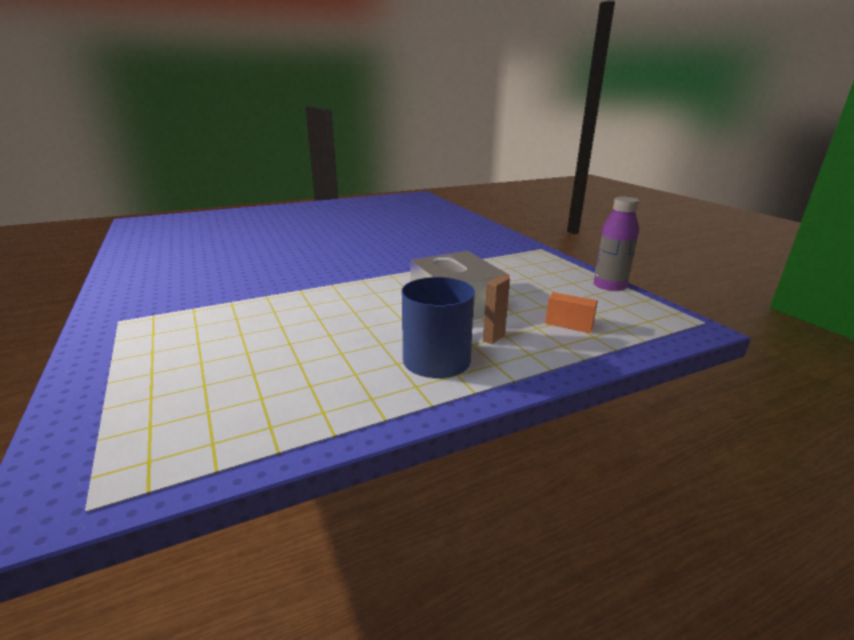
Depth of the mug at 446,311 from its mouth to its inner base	7 centimeters
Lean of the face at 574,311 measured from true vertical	0°
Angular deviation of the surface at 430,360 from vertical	0°
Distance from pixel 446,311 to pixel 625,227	33 centimeters
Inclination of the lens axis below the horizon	27°
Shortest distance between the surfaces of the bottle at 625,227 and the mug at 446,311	25 centimeters
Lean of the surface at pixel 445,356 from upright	0°
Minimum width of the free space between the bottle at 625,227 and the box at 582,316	12 centimeters
